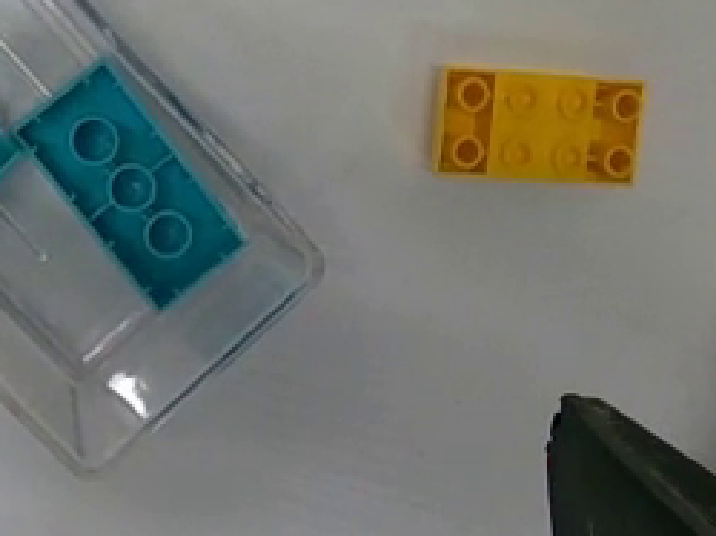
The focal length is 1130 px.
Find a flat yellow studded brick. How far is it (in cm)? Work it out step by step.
Location: (539, 124)
Endpoints: (534, 181), (541, 69)
Size in pixels = sqrt((541 - 534)^2 + (181 - 69)^2) = 112 px
True size: about 3.2 cm
Distance = focal length * true size / size in pixels = 1130 * 3.2 / 112 = 32.3 cm
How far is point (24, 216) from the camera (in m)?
0.319
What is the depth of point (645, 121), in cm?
35.2
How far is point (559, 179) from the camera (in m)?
0.330
